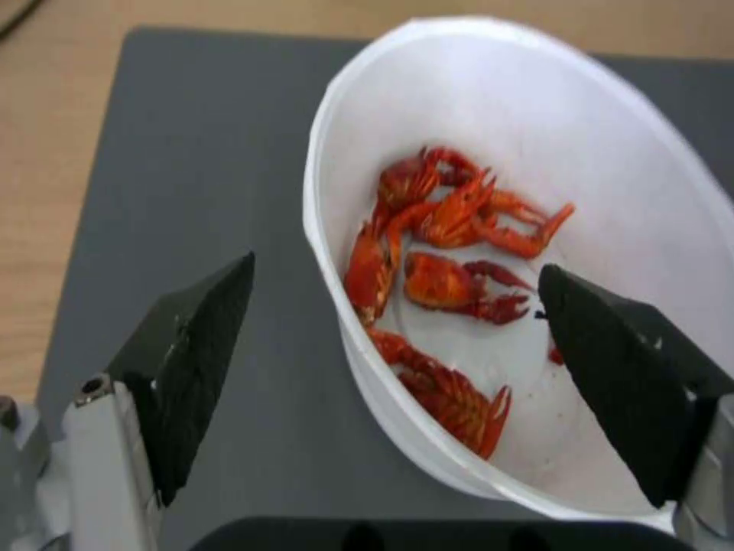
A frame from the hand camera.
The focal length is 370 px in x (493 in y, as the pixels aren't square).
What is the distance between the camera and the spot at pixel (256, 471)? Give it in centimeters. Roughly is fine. 24cm.
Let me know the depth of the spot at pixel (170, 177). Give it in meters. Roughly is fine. 0.31m.
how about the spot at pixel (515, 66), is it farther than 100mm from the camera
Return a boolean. True
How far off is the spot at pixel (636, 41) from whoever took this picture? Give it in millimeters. 503mm.
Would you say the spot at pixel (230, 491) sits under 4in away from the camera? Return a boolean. False
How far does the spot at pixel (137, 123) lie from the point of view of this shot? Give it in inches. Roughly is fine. 13in.
